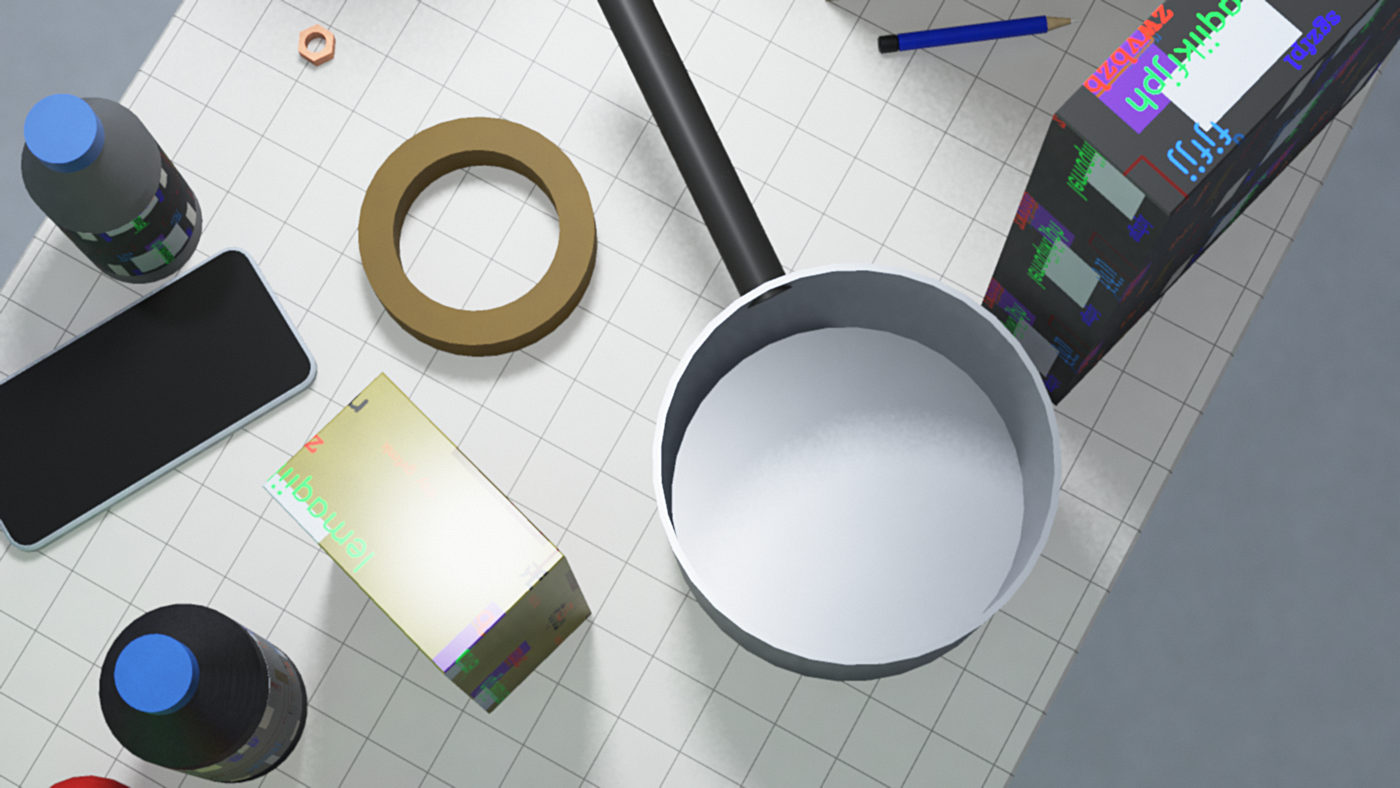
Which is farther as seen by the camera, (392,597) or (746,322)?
(746,322)

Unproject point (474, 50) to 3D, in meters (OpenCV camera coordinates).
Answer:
(-0.107, -0.162, 1.167)

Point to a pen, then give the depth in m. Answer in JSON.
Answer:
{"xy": [970, 33], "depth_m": 1.156}

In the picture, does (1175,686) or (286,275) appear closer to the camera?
(286,275)

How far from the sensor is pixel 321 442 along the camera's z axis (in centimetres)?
94.9

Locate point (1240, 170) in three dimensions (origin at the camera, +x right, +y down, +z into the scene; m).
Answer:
(0.203, -0.084, 0.926)

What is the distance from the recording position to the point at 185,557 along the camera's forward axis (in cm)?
111.7

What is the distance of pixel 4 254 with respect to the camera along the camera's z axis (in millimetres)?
2068

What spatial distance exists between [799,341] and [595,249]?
0.338 ft

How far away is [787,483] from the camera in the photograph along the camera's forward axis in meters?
1.116

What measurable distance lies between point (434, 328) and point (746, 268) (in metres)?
0.158

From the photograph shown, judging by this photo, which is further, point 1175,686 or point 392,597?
point 1175,686

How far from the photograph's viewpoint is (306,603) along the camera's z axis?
1112 mm

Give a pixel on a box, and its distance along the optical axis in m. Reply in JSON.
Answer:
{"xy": [432, 543], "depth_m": 0.940}

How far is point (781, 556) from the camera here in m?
1.109

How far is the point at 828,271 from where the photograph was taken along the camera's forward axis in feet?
3.420

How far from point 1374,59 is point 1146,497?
21.7 centimetres

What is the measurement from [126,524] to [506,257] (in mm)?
212

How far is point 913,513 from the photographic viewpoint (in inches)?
43.77
